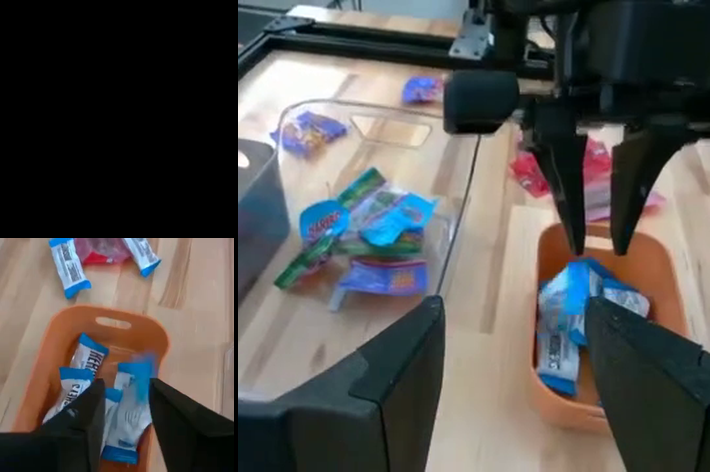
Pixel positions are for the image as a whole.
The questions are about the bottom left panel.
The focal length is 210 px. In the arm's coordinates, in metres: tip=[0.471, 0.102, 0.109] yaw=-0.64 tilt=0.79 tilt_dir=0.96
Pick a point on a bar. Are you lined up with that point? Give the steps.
Bar: pixel (134, 384)
Going straight down, the gripper lands at: (126, 415)
Error right in the image ≈ 0.008 m
Error up in the image ≈ 0.028 m
Image right, in the arm's axes = (cos(yaw), sin(yaw)) = (cos(-0.64), sin(-0.64)) = (0.802, -0.597)
Image up, in the arm's axes = (-sin(yaw), cos(yaw)) = (0.597, 0.802)
Move = error right × image right + error up × image up = 0.008 × (0.802, -0.597) + 0.028 × (0.597, 0.802) = (0.023, 0.018) m
Target = tip + move = (0.471, 0.102) + (0.023, 0.018) = (0.494, 0.120) m
Length of the move = √(0.023² + 0.018²) = 0.029 m
Lined up (within 0.02 m)? 0.029 ≥ 0.02, so no
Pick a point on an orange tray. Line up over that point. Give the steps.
Orange tray: pixel (45, 377)
Going straight down, the gripper lands at: (126, 415)
Error right in the image ≈ -0.068 m
Error up in the image ≈ 0.028 m
Image right, in the arm's axes = (cos(yaw), sin(yaw)) = (cos(-0.64), sin(-0.64)) = (0.802, -0.597)
Image up, in the arm's axes = (-sin(yaw), cos(yaw)) = (0.597, 0.802)
Move = error right × image right + error up × image up = -0.068 × (0.802, -0.597) + 0.028 × (0.597, 0.802) = (-0.038, 0.063) m
Target = tip + move = (0.471, 0.102) + (-0.038, 0.063) = (0.433, 0.165) m
Length of the move = √((-0.038)² + 0.063²) = 0.074 m
Lined up to begin with (within 0.02 m)? 0.074 ≥ 0.02, so no
